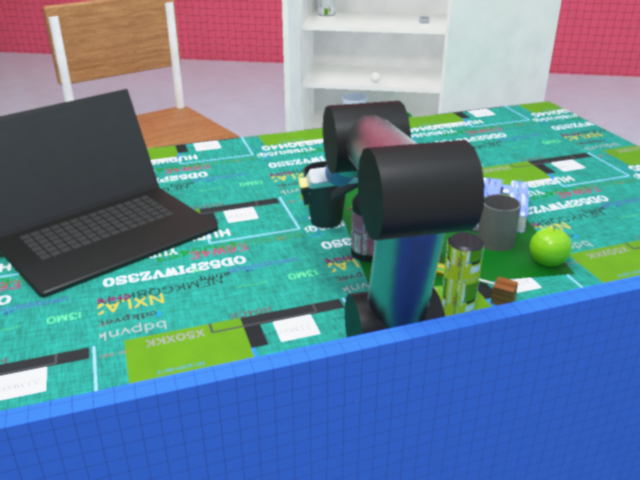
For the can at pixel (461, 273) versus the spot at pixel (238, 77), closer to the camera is the can at pixel (461, 273).
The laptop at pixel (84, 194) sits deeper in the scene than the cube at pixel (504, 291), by 0.9 ft.
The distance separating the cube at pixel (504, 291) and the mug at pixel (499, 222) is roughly 0.6 ft.
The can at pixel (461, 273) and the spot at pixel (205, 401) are 1.7 ft apart.
